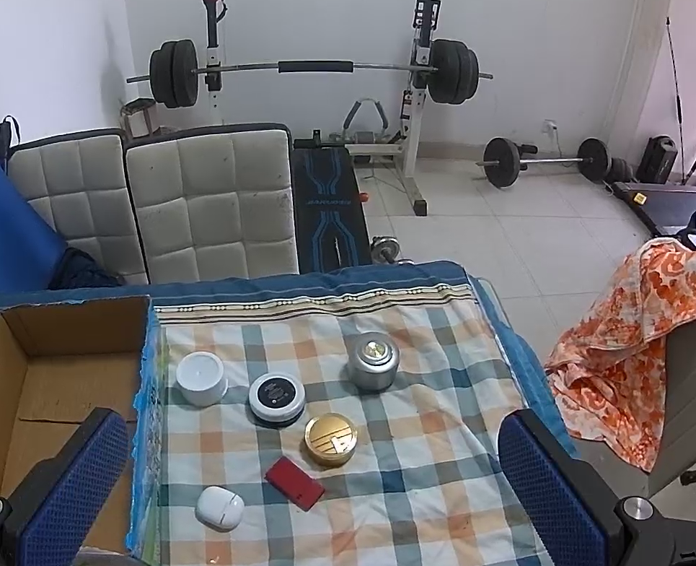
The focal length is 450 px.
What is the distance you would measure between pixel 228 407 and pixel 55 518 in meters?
0.509

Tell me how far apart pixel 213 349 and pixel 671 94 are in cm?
338.7

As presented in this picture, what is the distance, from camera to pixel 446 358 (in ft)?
2.049

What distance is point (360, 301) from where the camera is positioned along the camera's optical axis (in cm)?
69.3

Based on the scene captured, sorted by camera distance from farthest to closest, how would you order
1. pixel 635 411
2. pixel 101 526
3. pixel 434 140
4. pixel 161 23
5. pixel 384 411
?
pixel 434 140, pixel 161 23, pixel 635 411, pixel 384 411, pixel 101 526

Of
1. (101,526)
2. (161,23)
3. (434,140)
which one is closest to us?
(101,526)

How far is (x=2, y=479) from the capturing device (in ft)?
1.364

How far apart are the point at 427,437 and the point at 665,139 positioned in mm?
3268

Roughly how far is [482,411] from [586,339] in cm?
54.9

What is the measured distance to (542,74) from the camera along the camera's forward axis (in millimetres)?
2313

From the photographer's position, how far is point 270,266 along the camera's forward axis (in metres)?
1.139

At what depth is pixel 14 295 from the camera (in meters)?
0.652

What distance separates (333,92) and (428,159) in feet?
2.467

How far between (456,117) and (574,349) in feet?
6.202

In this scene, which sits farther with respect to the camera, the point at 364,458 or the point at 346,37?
the point at 346,37

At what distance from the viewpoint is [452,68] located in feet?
5.942

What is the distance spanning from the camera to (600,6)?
1.974 meters

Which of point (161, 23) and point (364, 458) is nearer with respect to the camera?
point (364, 458)

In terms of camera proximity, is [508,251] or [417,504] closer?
[417,504]

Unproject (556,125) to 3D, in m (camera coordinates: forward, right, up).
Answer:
(2.578, 1.394, 1.026)

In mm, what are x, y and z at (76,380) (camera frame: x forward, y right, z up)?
(548, -393, -144)

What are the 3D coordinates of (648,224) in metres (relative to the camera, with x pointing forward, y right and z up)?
(2.305, 1.897, 0.363)

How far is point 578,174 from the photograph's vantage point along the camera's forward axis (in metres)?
2.733
